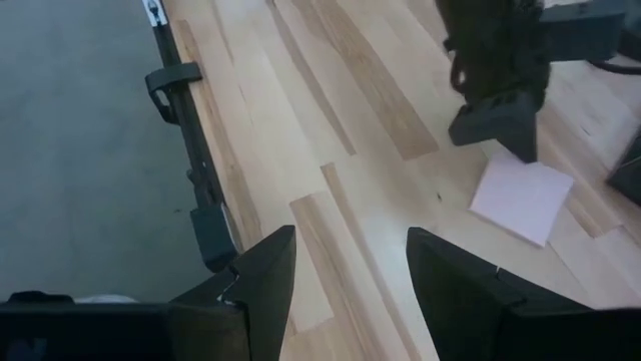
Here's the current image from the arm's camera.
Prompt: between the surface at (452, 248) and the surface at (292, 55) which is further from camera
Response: surface at (292, 55)

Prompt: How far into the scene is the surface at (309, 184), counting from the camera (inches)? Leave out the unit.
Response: 12.8

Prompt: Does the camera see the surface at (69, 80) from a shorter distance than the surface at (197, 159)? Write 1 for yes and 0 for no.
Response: 0

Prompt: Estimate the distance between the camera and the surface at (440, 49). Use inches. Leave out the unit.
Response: 16.9

